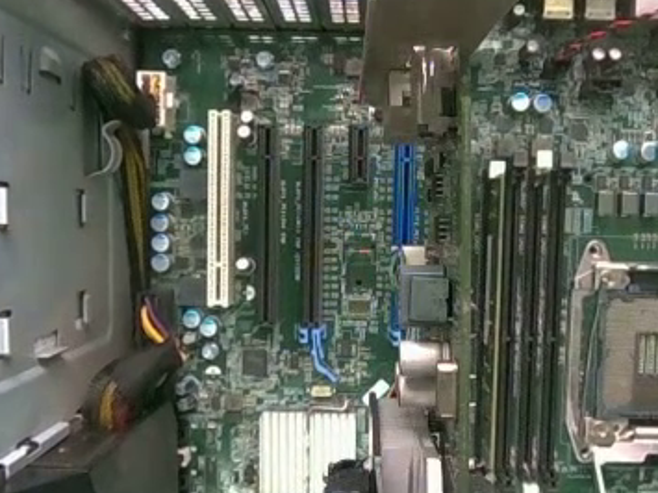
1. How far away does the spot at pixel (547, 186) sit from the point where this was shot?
Approx. 321mm.
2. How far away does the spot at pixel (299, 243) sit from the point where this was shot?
Approx. 330mm.
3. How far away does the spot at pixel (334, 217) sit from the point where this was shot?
Approx. 330mm.
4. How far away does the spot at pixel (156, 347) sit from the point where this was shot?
Approx. 284mm.
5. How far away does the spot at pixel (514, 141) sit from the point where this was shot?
Approx. 323mm.
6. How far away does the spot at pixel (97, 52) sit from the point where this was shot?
Approx. 289mm.
